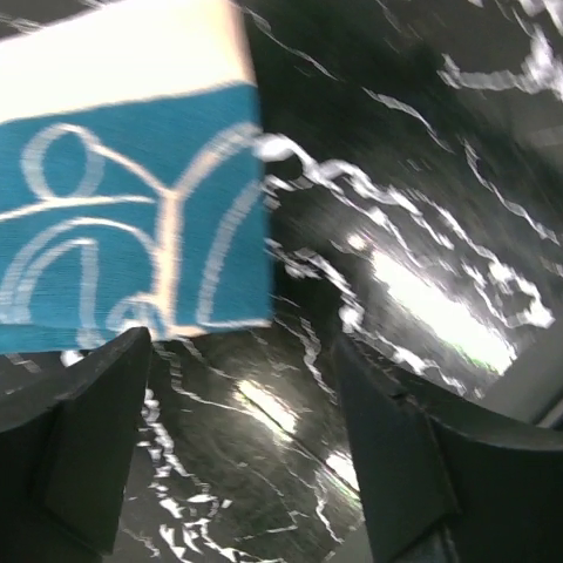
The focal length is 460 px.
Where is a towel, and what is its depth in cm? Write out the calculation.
Position in the image: (67, 199)
Edges: (44, 28), (74, 349)
Size in the image = √((74 − 44)² + (349 − 28)²) = 322 px
Physical size ≈ 19.3 cm
Depth = focal length × physical size / size in the image = 460 × 19.3 / 322 = 27.6 cm
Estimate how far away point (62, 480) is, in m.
0.081
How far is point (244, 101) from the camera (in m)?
0.245
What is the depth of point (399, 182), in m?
0.247
